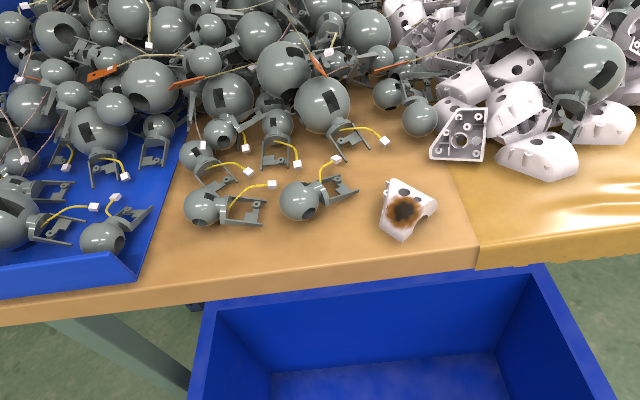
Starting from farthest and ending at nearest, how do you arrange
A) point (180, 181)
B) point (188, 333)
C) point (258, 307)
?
point (188, 333) > point (258, 307) > point (180, 181)

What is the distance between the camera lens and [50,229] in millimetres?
265

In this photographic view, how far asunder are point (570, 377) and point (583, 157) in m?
0.265

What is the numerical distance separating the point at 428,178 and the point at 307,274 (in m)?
0.101

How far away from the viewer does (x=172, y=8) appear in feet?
1.025

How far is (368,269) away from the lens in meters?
0.210

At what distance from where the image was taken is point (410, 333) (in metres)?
0.533

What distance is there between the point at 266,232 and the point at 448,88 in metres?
0.166

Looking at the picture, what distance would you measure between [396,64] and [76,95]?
0.255m

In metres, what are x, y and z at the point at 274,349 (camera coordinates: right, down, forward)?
(-0.071, 0.232, 0.559)

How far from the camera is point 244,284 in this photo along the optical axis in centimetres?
21.7

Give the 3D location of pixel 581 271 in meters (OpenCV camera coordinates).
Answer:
(0.681, 0.186, 0.937)

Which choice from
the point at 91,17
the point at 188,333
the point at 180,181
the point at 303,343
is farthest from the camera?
the point at 188,333

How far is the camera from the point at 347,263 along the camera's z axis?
20.5cm

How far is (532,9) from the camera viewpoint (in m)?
0.226

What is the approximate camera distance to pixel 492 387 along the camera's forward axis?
567 millimetres

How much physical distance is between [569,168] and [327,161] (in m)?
0.152

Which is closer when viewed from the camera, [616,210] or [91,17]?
[616,210]

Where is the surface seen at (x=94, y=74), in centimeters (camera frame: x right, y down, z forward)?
(-19.3, -10.7, 30.8)

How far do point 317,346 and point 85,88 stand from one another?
17.82 inches

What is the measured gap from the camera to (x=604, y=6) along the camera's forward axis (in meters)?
0.295

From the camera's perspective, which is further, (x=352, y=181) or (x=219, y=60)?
(x=219, y=60)

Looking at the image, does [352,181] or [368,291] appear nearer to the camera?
[352,181]
